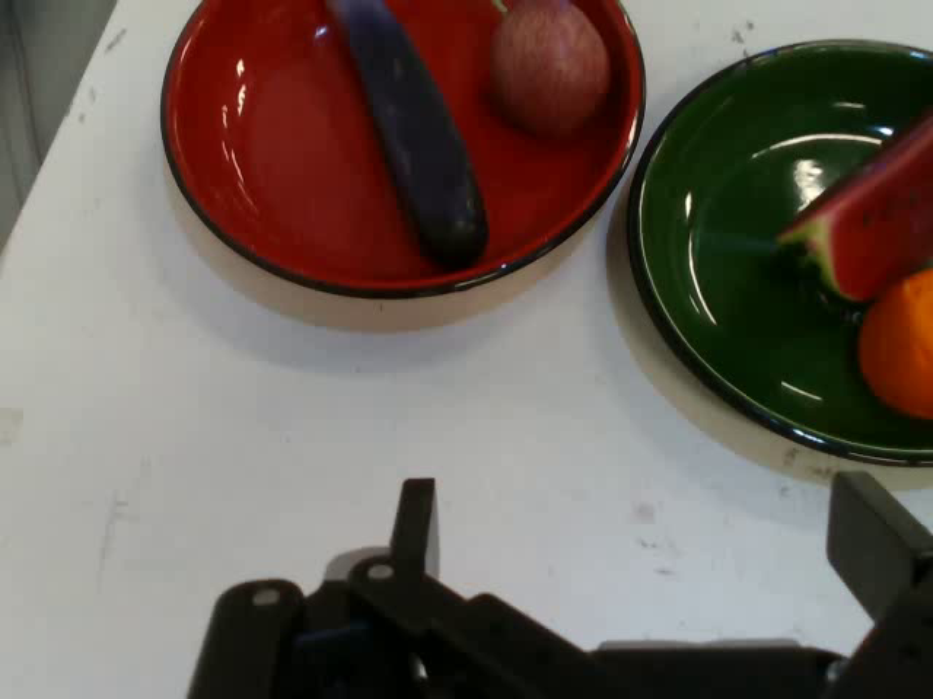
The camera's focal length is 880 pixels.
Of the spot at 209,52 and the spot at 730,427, the spot at 209,52 is higher.
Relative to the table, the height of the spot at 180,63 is 38 mm.
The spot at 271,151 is 0 mm above the table.
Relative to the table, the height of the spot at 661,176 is 25 mm.
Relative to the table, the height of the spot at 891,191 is 78 mm.
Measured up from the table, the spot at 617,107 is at 26 mm.
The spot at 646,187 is 30 mm above the table.
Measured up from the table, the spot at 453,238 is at 33 mm.
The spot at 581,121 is 26 mm above the table.
